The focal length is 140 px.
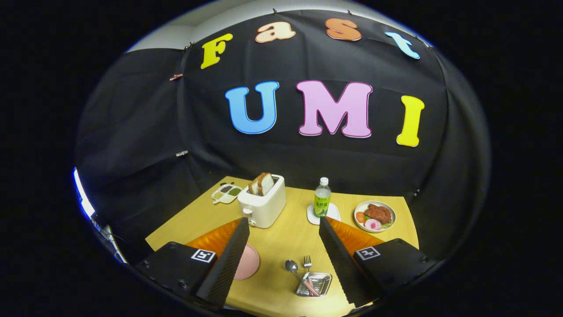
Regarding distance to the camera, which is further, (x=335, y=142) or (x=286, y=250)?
(x=335, y=142)

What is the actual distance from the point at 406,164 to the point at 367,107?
1.395ft

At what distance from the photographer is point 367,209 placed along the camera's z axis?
0.537 m

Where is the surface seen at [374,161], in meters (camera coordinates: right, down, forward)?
(0.466, -0.016, 0.664)

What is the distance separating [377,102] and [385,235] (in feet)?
2.187

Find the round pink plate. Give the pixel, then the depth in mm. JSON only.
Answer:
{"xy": [247, 262], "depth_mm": 359}

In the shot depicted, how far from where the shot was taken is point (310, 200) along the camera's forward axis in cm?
70.8

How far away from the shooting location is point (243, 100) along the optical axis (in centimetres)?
72.3

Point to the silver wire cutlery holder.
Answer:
(313,285)

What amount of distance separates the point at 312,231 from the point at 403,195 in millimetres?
677

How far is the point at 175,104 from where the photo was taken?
839 mm

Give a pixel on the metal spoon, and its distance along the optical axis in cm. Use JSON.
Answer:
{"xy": [291, 266], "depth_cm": 32.6}

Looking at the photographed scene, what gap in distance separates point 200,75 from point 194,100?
9.43 inches

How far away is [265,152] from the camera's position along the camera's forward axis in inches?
33.33

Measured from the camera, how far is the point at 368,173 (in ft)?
2.298

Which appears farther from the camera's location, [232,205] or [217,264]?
[232,205]

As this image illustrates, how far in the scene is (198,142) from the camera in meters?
0.997

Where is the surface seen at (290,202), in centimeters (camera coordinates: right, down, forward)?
(2.1, 22.1, 71.2)

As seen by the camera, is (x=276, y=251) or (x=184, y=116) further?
(x=184, y=116)

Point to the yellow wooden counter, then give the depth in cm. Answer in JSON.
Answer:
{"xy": [281, 242], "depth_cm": 45.8}

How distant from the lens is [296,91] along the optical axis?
24.65 inches
